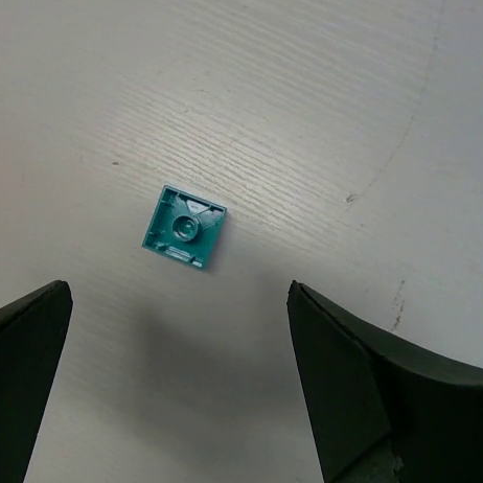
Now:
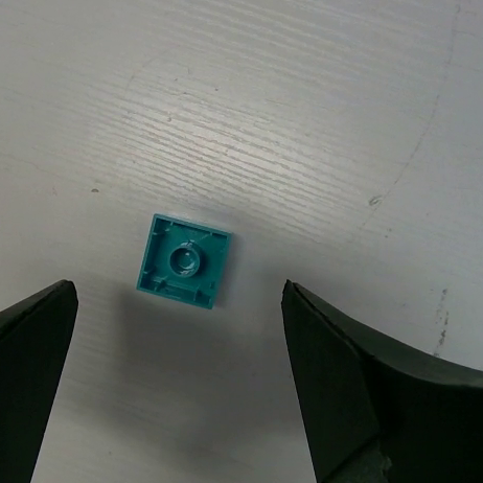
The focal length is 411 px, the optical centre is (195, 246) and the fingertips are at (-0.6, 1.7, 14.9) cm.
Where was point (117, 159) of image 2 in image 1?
[138, 139]
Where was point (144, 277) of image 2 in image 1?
[150, 237]
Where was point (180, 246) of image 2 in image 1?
[182, 214]
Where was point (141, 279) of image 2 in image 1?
[147, 238]
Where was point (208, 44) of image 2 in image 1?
[226, 52]
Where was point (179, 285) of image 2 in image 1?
[177, 251]
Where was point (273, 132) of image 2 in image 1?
[272, 131]
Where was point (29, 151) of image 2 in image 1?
[64, 123]
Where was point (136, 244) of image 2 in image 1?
[145, 211]
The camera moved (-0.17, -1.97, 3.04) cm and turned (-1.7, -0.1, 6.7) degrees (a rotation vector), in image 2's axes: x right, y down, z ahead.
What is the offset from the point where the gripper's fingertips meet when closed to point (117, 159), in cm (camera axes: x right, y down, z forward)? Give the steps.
In image 1: (138, 139)
Lens distortion: small
Corrected for the turn = (138, 139) rotated by (1.7, 0.1, -6.7) degrees = (125, 133)
Disparity in y = 133 - 159 = -26 px
Pixels from centre = 133 - 246 = -113 px
Depth = (focal length · move down - pixels from centre · move ahead) / disparity = (411 · (-1.97) - (-113) · 3.04) / (-26) = (-809.67 - (-343.52)) / (-26) = -466.15 / (-26) = 17.9 cm
Right of the camera = (x - centre x) · depth / focal length = (117 - 195) · 17.9 / 411 = -3.4 cm
Down from the camera = (y - centre y) · depth / focal length = (159 - 246) · 17.9 / 411 = -3.8 cm
From the fingertips = (right, down, depth) - fingertips = (-3.4, -3.8, 17.9) - (-0.6, 1.7, 14.9) = (-2.8, -5.5, 3.0) cm
Would the fingertips close on that exact spot? no
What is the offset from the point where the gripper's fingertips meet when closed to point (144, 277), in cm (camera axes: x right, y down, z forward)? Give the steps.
In image 1: (150, 237)
Lens distortion: small
Corrected for the turn = (150, 237) rotated by (1.7, 0.1, -6.7) degrees = (149, 230)
Disparity in y = 230 - 277 = -47 px
Pixels from centre = 230 - 246 = -16 px
Depth = (focal length · move down - pixels from centre · move ahead) / disparity = (411 · (-1.97) - (-16) · 3.04) / (-47) = (-809.67 - (-48.64)) / (-47) = -761.03 / (-47) = 16.2 cm
Right of the camera = (x - centre x) · depth / focal length = (144 - 195) · 16.2 / 411 = -2.0 cm
Down from the camera = (y - centre y) · depth / focal length = (277 - 246) · 16.2 / 411 = 1.2 cm
From the fingertips = (right, down, depth) - fingertips = (-2.0, 1.2, 16.2) - (-0.6, 1.7, 14.9) = (-1.4, -0.5, 1.3) cm
Would the fingertips close on that exact spot? maybe
